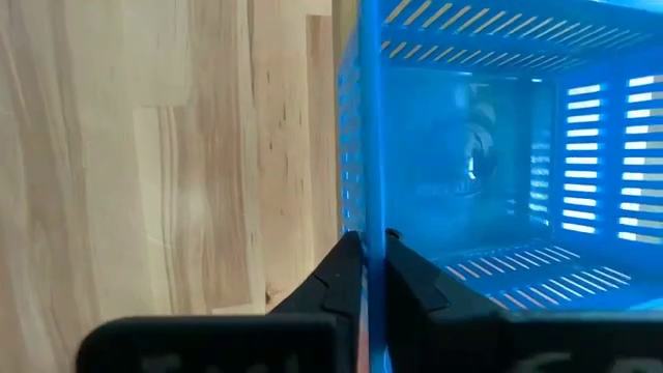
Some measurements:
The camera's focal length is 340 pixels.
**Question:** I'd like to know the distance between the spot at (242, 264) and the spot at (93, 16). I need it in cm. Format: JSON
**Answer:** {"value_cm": 21.8}

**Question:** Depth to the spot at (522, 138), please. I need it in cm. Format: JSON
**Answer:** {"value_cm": 23.7}

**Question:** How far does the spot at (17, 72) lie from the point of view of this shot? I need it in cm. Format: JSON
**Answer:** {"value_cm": 22.7}

